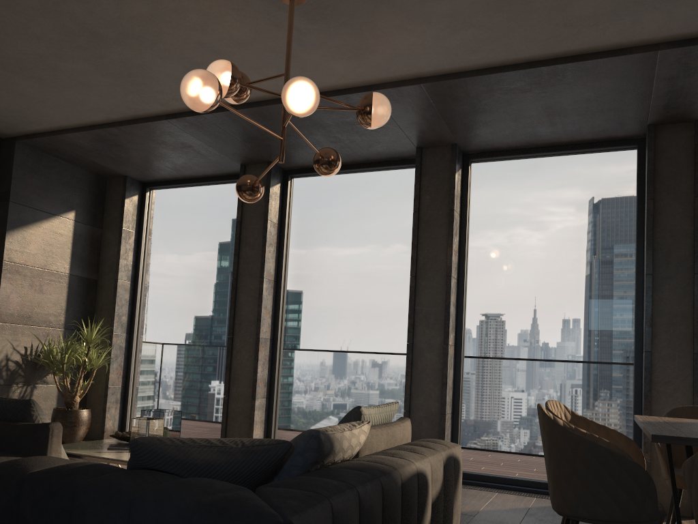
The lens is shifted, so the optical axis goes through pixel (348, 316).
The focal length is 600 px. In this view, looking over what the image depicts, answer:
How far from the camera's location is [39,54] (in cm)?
430

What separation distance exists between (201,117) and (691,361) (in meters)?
4.39

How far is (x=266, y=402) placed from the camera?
6.12 meters

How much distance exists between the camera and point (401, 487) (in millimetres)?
2270

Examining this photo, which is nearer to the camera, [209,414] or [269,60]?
[269,60]

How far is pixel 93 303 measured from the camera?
272 inches

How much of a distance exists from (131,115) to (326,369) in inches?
116

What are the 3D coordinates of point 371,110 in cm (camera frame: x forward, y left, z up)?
(326, -12, 112)

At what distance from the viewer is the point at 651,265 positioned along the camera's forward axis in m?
4.67

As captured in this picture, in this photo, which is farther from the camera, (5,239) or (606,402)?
(5,239)

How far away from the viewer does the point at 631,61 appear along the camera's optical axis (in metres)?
3.87

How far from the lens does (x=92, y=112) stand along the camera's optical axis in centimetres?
529

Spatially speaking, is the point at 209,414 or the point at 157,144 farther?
the point at 209,414

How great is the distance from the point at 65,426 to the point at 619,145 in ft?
19.0

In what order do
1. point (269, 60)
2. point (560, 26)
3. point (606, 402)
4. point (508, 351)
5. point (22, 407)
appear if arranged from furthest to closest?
1. point (508, 351)
2. point (606, 402)
3. point (269, 60)
4. point (560, 26)
5. point (22, 407)

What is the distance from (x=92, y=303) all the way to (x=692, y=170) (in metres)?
6.10

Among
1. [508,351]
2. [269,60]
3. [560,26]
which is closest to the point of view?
[560,26]

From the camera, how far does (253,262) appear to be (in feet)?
20.2

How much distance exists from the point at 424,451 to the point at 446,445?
1.17 feet

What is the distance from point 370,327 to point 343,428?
357 cm

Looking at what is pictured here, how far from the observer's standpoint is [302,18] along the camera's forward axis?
3681 millimetres

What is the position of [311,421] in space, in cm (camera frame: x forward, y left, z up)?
(601, 38, -104)

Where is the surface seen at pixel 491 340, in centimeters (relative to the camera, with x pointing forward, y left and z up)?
(539, -127, -21)
